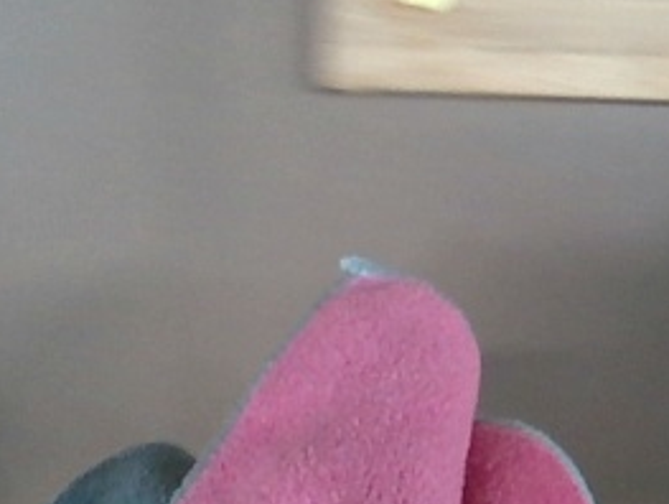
the spot at pixel (x=225, y=436) range from camera	7in
depth of the spot at pixel (x=136, y=235)	17in
the spot at pixel (x=115, y=120) range from camera	17in
the spot at pixel (x=576, y=278) camera distance	18in
the spot at pixel (x=405, y=225) depth value	17in
